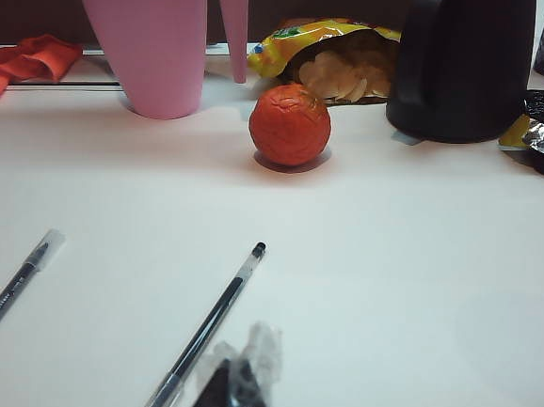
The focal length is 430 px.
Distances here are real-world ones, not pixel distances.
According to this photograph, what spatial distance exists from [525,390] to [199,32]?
0.42m

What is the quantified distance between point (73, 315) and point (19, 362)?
1.49 inches

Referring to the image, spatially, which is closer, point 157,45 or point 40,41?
point 157,45

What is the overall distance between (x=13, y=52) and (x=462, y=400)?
74.7 centimetres

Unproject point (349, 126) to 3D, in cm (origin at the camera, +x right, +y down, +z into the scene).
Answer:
(8.5, -8.5, 46.9)

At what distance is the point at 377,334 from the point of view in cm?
24.8

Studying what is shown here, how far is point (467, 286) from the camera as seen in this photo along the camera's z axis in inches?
10.79

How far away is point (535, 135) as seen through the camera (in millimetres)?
377

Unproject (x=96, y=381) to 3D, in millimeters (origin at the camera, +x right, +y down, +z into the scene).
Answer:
(-94, 95, 232)

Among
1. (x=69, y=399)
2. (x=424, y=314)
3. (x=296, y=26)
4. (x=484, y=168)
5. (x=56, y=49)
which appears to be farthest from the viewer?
(x=56, y=49)

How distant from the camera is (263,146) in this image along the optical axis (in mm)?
385

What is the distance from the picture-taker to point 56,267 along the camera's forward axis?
12.03 inches

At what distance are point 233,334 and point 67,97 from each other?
1.517 feet

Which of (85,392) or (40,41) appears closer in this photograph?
(85,392)

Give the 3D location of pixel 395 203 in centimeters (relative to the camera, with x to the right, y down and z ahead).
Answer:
(10.1, 0.0, 35.0)

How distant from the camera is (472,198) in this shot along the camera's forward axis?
1.148 feet

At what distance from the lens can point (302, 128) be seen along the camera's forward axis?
36.6 cm

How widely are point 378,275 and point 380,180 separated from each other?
4.69 inches

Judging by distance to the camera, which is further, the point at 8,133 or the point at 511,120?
the point at 8,133

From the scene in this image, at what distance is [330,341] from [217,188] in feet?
0.60

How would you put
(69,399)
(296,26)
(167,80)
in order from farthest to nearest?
(296,26) → (167,80) → (69,399)

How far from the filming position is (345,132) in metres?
0.46

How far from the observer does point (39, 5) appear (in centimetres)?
67.4
